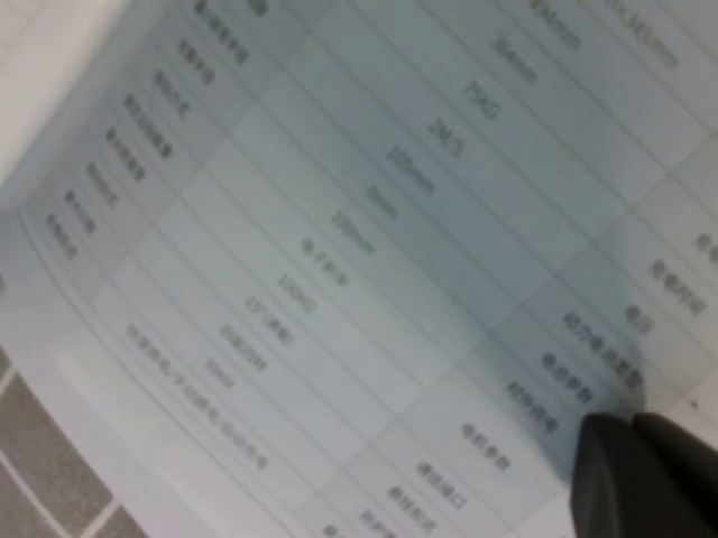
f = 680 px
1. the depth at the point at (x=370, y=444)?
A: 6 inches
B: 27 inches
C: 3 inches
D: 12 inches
A: 6 inches
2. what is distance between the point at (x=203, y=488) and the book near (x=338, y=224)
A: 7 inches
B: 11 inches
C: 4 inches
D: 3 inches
D: 3 inches
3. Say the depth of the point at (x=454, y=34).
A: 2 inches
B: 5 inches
B: 5 inches
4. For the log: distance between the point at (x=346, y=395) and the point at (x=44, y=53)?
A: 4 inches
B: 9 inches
A: 4 inches
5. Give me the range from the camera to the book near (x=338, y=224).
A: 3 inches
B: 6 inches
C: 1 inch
B: 6 inches
